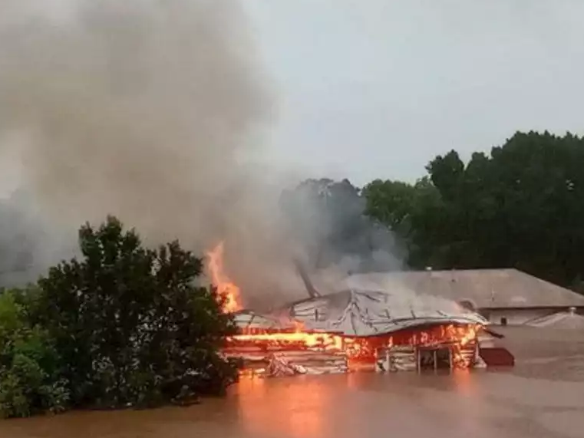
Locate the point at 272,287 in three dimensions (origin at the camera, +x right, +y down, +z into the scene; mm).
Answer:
(-554, 1994, 29625)

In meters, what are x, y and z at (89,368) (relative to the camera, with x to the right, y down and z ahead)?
(-4.08, 3.02, 20.71)

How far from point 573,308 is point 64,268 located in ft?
106

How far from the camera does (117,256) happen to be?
21230 mm

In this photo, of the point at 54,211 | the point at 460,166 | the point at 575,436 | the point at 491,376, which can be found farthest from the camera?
the point at 460,166

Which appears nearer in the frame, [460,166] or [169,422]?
[169,422]

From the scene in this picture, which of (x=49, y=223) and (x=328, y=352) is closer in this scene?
(x=328, y=352)

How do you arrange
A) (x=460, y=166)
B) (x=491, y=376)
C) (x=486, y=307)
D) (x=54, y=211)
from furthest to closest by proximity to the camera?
(x=460, y=166)
(x=486, y=307)
(x=54, y=211)
(x=491, y=376)

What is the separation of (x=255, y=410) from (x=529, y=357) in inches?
514

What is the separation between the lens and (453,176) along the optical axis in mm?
66950

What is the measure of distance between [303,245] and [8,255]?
13.5 m

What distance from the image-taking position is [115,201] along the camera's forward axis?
29.0m

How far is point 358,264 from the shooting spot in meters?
40.5

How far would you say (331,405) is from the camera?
65.0 ft

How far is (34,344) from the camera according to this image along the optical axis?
66.7ft

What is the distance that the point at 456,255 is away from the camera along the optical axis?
6331 cm

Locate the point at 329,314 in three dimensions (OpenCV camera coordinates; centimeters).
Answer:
(102, 257, 2734)

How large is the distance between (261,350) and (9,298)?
6.49 m

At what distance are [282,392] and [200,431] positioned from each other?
4.81 meters

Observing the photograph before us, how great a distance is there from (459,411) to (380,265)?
27305mm

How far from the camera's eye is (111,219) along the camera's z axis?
21665 mm

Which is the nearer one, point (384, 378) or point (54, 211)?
point (384, 378)

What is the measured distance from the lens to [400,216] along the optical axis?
67.7 metres
